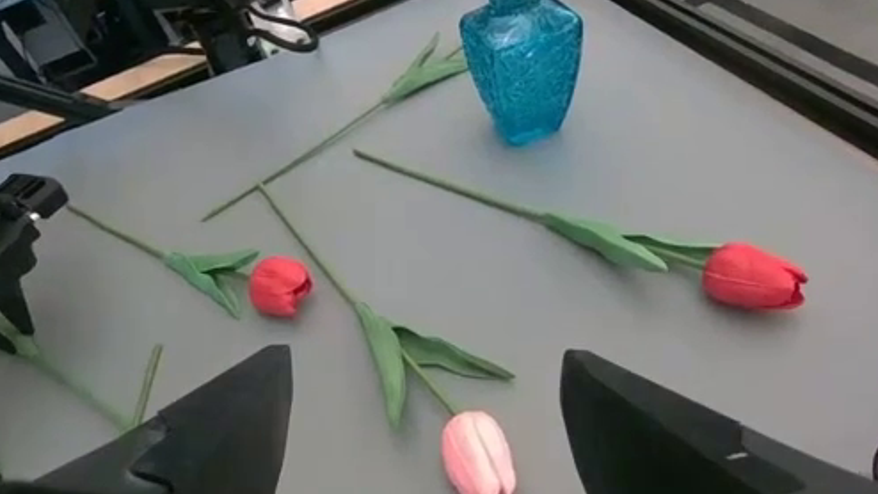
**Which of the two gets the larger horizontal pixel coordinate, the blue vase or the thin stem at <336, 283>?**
The blue vase.

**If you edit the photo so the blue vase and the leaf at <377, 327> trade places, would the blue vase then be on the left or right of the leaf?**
Left.

